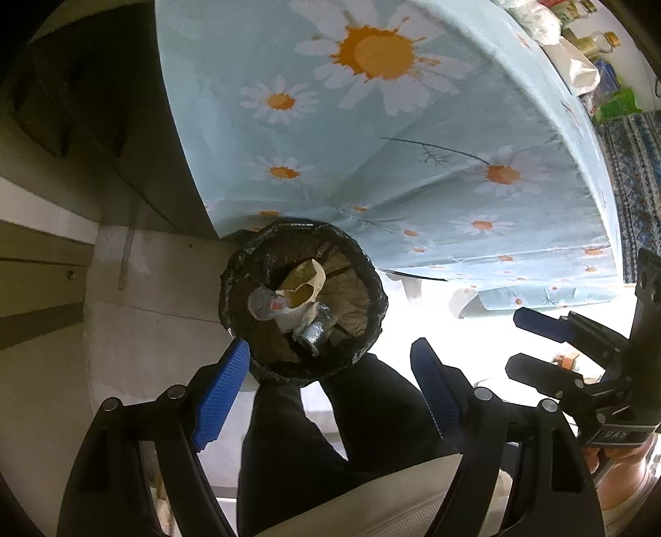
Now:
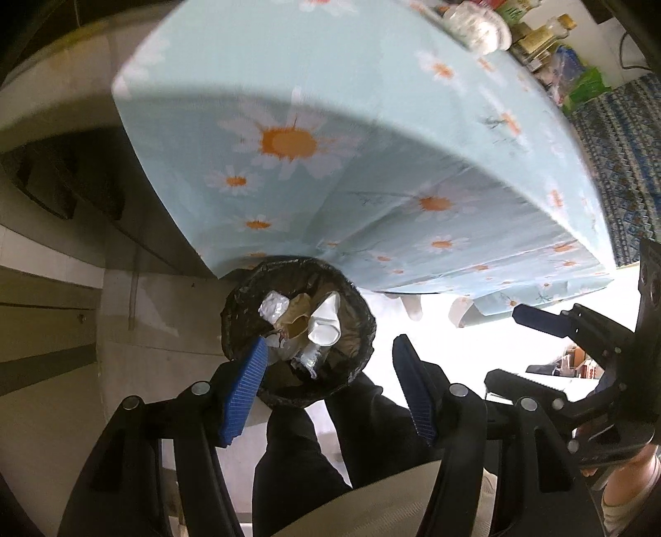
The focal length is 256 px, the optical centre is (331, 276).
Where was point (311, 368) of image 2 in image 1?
[312, 343]
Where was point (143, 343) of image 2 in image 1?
[133, 304]
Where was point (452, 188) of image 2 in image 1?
[529, 161]
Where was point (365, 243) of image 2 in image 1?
[400, 211]
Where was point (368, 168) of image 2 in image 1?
[456, 112]
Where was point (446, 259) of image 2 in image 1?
[477, 243]
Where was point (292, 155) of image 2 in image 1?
[373, 72]
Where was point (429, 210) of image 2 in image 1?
[493, 181]
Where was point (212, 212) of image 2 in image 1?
[233, 147]
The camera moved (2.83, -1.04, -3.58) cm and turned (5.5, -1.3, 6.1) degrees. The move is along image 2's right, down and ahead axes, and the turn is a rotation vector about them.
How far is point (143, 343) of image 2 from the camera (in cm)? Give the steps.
Match in image 1: (133, 304)
Lens distortion: too large to triangulate
Estimated depth: about 69.8 cm
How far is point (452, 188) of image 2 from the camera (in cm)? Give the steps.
Match in image 1: (529, 161)
Lens distortion: too large to triangulate
Estimated depth: about 13.3 cm
